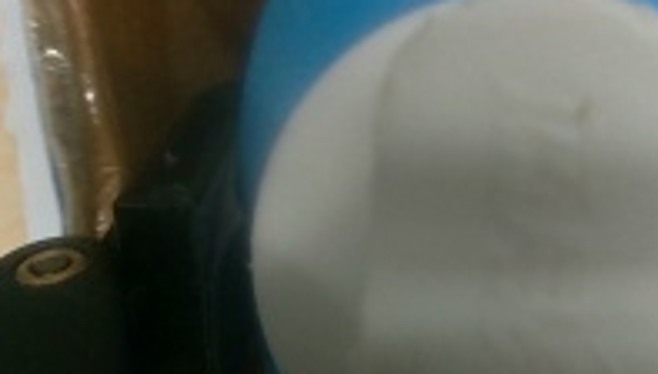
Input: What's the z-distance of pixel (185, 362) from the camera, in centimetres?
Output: 8.2 centimetres
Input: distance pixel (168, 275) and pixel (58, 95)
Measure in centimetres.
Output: 3.4 centimetres
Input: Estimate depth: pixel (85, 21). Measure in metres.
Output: 0.096 metres
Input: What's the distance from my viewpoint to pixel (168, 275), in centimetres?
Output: 7.8 centimetres
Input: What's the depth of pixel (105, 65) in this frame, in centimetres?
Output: 9.6 centimetres
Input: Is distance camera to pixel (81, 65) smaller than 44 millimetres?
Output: no
